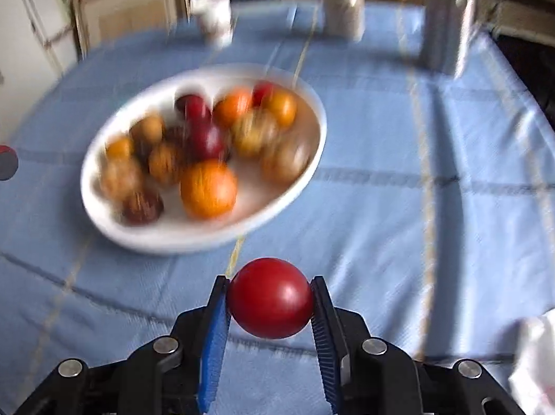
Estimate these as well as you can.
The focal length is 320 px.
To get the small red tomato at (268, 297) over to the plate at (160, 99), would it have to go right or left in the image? Left.
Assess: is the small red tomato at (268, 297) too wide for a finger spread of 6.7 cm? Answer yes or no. No.
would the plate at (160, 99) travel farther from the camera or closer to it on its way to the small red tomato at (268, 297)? Closer.
